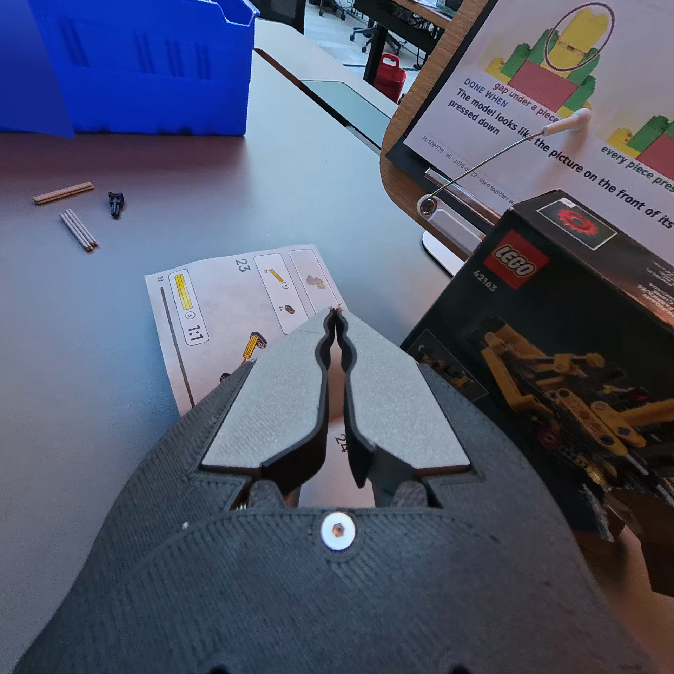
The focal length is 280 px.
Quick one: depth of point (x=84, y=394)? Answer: 150 mm
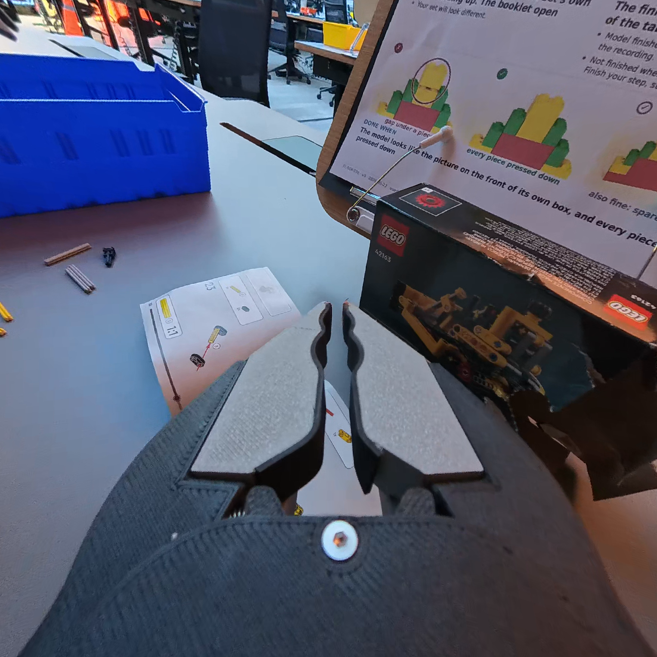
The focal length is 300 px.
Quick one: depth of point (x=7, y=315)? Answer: 237 mm
